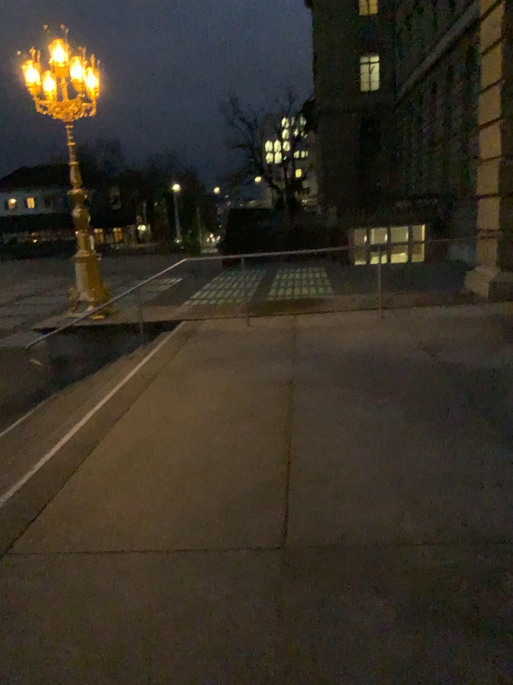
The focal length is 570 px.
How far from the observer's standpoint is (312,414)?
14.4 ft

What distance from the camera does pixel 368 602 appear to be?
2266 millimetres

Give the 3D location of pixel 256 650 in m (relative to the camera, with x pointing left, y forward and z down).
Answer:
(0.00, 2.07, 1.14)

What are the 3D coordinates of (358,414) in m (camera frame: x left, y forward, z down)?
(-0.78, 4.32, 0.60)

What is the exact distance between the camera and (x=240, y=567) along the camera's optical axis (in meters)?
2.56

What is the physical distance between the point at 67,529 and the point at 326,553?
1368 millimetres

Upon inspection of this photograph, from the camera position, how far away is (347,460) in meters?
3.57

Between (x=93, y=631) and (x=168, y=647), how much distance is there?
331mm

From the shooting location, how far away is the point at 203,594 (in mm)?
2396

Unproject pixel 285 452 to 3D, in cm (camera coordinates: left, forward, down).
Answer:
(-20, 376, 77)

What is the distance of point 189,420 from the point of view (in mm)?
4441

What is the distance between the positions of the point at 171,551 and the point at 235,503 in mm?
522

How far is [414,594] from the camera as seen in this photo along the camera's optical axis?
7.52 feet

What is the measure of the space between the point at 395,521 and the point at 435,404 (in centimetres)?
175

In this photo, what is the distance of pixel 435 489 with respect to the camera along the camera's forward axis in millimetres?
3107

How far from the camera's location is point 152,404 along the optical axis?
4898 mm

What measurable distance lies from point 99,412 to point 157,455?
1318mm

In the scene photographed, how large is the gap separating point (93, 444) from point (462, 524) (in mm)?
2580
